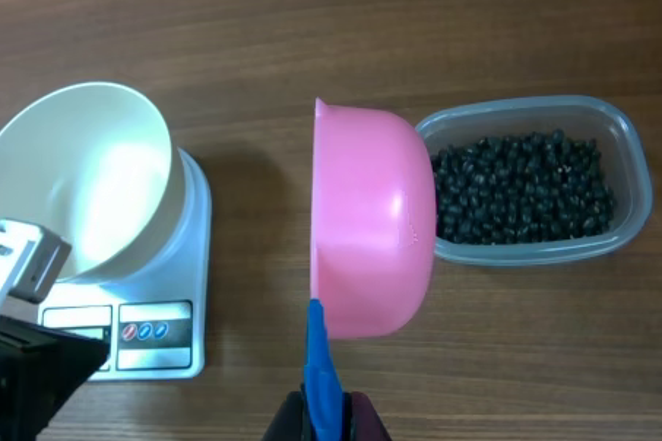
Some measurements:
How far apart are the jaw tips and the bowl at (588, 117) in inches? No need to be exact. 13 inches.
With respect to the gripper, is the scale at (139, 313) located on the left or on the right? Left.
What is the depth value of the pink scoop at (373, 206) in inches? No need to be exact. 4 inches.
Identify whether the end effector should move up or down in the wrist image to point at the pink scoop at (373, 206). Up.
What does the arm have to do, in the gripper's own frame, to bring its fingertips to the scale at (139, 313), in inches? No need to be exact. 6 inches to the left, 6 inches down, 10 inches forward.
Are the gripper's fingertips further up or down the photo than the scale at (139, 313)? Down.
